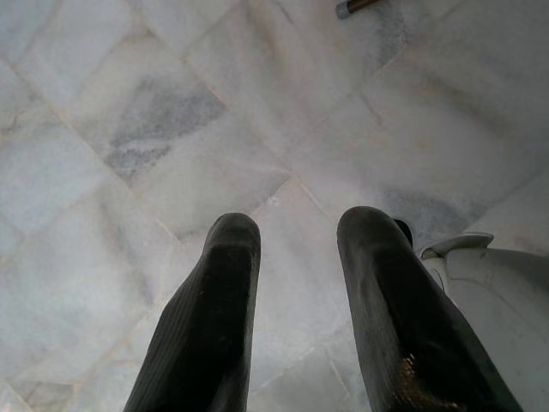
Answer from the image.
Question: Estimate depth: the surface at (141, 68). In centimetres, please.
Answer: 67.8

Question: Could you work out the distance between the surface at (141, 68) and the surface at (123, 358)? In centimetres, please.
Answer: 57.0

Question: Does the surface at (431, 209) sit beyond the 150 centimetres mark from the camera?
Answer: No

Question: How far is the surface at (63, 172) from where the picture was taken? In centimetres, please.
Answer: 69.5

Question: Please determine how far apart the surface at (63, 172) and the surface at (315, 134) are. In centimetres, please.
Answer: 50.6

